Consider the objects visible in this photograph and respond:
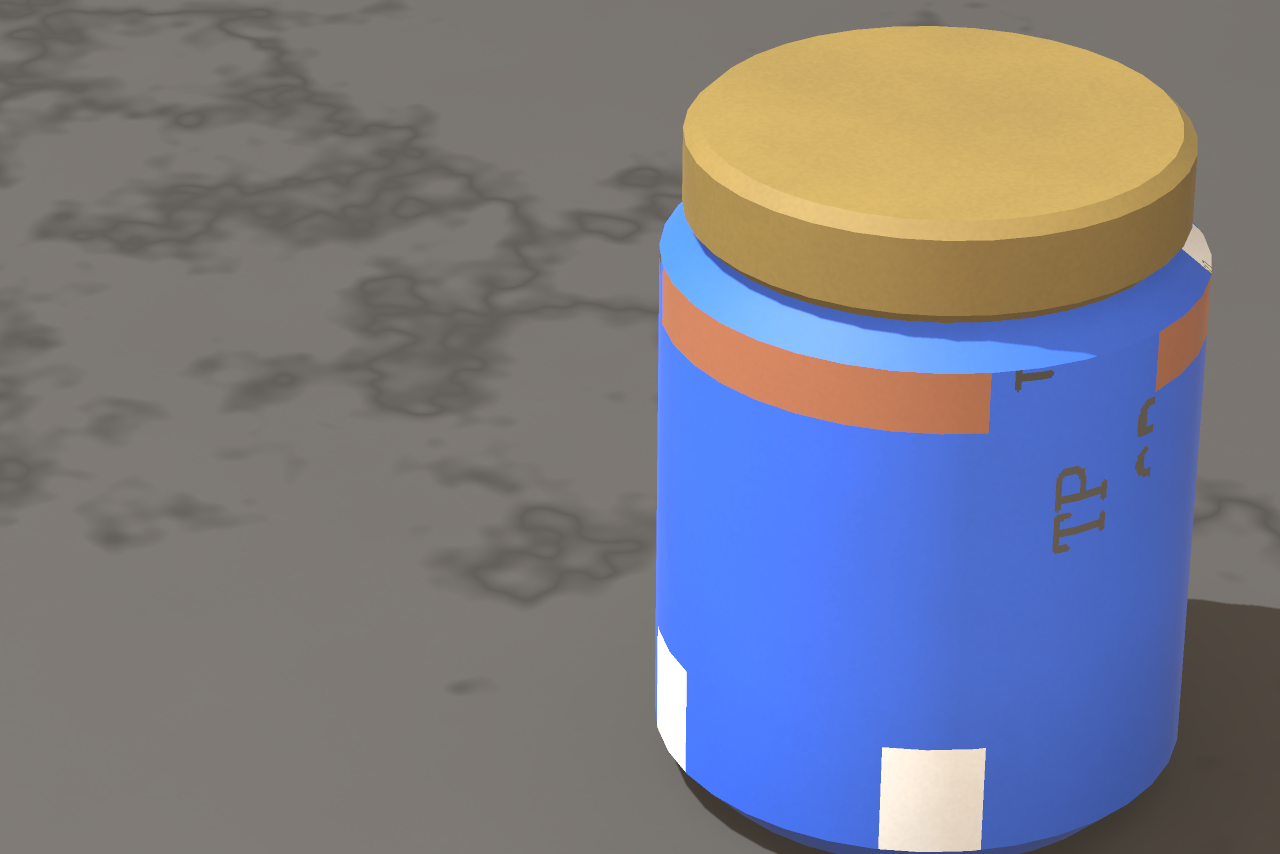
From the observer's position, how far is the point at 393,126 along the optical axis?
34.03 inches

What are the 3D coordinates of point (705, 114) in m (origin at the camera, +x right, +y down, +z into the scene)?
(0.009, -0.043, 0.617)

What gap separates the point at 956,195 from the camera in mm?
593

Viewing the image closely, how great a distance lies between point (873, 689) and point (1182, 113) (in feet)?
0.299

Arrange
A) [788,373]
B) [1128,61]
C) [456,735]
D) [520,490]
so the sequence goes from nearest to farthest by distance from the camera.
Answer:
[788,373]
[456,735]
[520,490]
[1128,61]

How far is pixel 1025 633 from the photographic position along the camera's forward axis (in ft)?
2.006

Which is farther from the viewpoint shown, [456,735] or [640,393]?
[640,393]

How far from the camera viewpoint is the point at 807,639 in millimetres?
615

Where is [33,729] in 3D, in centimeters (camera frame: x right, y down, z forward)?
(-9.1, 4.5, 66.5)

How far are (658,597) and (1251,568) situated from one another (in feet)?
0.378

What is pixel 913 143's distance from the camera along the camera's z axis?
609mm

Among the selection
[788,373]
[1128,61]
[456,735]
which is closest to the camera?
[788,373]

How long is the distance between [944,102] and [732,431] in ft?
0.184

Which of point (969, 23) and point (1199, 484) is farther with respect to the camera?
point (969, 23)

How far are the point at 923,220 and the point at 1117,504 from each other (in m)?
0.052

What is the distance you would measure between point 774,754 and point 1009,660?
0.123 ft

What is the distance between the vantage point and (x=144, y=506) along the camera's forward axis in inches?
28.62

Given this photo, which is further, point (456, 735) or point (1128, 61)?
point (1128, 61)

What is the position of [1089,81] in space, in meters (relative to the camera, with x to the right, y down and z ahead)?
(0.063, -0.049, 0.628)

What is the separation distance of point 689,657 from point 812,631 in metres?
0.027

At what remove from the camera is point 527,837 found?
64.0 centimetres

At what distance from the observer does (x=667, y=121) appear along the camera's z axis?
868 mm

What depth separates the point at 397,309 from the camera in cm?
79.3
